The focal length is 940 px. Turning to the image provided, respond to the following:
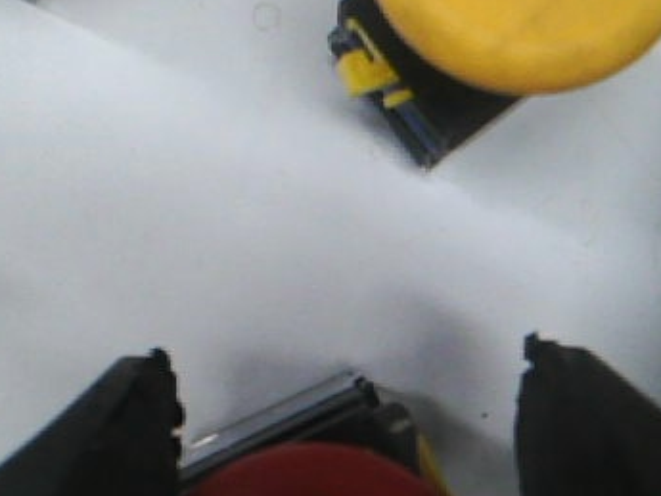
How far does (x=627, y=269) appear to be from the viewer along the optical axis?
0.17m

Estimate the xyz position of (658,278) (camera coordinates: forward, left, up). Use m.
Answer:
(0.174, -0.061, -0.006)

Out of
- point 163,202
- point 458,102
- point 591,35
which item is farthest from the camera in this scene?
point 163,202

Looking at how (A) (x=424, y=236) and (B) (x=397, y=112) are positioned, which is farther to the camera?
(A) (x=424, y=236)

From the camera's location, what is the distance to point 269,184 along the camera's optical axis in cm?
17.4

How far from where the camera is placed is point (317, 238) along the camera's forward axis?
174 millimetres

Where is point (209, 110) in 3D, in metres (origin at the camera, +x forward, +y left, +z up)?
(0.175, 0.023, 0.026)

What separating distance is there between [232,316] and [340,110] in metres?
0.04

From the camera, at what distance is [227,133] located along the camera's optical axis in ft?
0.57

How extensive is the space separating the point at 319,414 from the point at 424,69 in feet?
0.20

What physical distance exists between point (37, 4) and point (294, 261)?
68mm

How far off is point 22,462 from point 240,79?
0.322ft

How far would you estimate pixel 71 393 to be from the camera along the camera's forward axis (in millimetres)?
173

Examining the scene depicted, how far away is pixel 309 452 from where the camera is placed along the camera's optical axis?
10.9 cm

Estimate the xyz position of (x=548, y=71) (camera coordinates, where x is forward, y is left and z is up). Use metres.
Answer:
(0.102, -0.024, 0.019)

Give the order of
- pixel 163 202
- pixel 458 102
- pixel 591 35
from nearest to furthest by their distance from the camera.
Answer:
pixel 591 35 < pixel 458 102 < pixel 163 202

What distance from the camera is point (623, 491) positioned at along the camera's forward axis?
0.301 ft

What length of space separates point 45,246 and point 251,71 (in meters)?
0.05

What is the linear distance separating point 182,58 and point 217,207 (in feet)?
0.10

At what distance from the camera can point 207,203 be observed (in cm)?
17.4

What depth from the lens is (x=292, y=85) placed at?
17.5cm

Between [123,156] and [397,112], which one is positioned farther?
[123,156]
